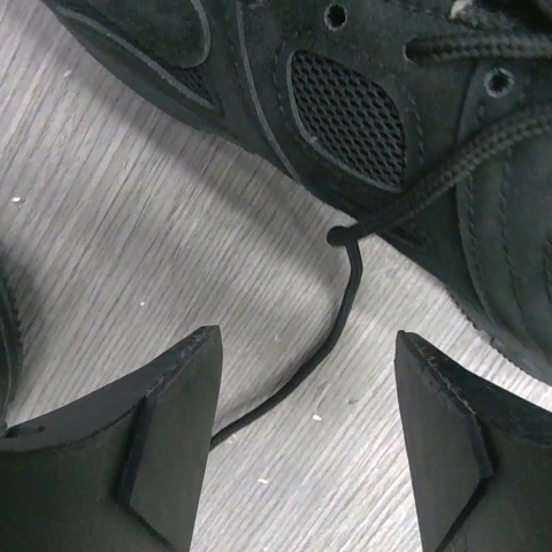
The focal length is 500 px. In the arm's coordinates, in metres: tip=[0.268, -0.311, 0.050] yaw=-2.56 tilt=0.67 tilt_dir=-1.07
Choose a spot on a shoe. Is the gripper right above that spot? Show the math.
Shoe: at (492, 123)
Going straight down, the gripper lands at: (299, 309)
Gap right in the picture ~ 0.028 m
Gap up in the picture ~ 0.057 m
Picture right, in the arm's axes = (cos(yaw), sin(yaw)) = (cos(-2.56), sin(-2.56)) = (-0.836, -0.549)
Picture up, in the arm's axes = (-sin(yaw), cos(yaw)) = (0.549, -0.836)
Move = gap right * picture right + gap up * picture up = 0.028 * (-0.836, -0.549) + 0.057 * (0.549, -0.836) = (0.008, -0.063) m
Goal = tip + move = (0.268, -0.311) + (0.008, -0.063) = (0.276, -0.374) m
Distance to move = sqrt(0.008**2 + (-0.063)**2) = 0.064 m
Lined up (within 0.02 m)? 0.064 >= 0.02, so no
